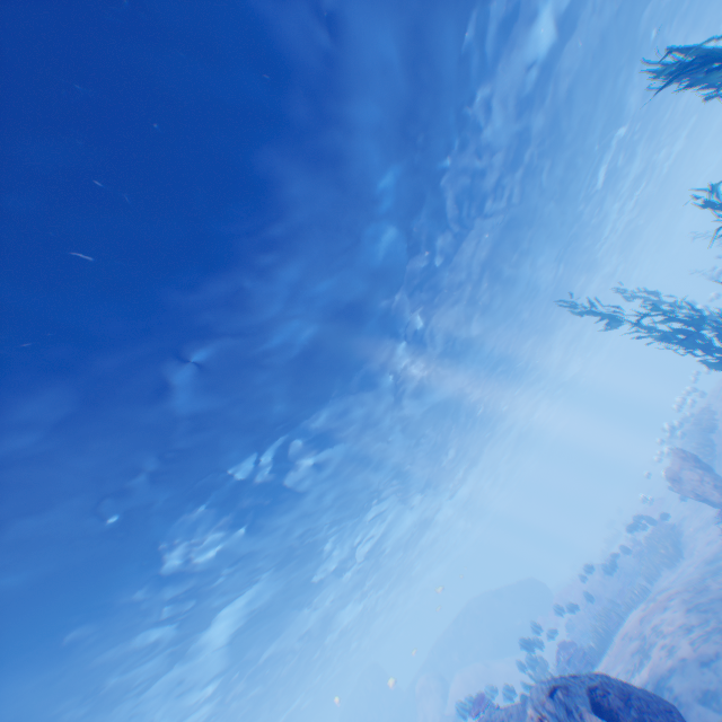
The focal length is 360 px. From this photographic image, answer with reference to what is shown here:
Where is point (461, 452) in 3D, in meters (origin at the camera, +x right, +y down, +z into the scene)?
(8.67, 7.90, 31.02)

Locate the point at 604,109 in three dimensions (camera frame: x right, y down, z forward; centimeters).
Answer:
(1177, -1216, 1748)

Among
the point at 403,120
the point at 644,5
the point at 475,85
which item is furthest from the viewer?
the point at 644,5

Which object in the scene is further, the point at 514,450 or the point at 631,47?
the point at 514,450

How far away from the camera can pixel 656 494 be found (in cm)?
3006

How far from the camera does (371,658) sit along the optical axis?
5400cm

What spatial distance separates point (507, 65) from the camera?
1146 cm

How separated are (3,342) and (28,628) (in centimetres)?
861

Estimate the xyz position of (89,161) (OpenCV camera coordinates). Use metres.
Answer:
(-4.47, -3.28, 5.94)

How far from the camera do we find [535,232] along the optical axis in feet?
62.6

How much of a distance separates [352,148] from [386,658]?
82849mm

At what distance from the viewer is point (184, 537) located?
1210 centimetres

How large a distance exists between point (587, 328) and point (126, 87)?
153ft

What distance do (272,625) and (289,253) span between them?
72.3 feet

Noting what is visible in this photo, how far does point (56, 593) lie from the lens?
383 inches

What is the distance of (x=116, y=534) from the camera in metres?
10.1

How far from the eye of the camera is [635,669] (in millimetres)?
8953

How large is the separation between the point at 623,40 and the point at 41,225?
73.2 feet

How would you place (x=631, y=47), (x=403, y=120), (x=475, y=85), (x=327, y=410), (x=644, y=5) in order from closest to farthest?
(x=403, y=120)
(x=475, y=85)
(x=327, y=410)
(x=644, y=5)
(x=631, y=47)

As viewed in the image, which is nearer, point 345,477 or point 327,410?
point 327,410

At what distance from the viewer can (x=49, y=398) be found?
23.8 ft

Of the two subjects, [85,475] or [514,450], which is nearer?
[85,475]

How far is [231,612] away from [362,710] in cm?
3828
